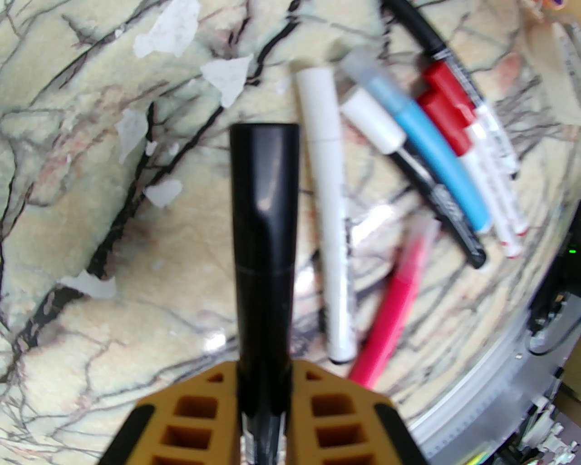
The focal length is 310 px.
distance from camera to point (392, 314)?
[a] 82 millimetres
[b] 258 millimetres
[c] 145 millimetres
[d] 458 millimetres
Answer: [c]
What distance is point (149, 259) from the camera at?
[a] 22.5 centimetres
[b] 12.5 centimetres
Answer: [b]
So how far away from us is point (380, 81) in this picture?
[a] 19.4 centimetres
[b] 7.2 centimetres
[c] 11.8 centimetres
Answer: [c]
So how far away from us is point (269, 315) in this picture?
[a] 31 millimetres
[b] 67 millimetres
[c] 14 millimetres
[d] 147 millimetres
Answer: [b]
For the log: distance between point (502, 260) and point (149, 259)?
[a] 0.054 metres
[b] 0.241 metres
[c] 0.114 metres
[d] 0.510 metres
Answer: [b]
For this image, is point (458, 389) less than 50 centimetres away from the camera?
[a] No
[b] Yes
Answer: [b]
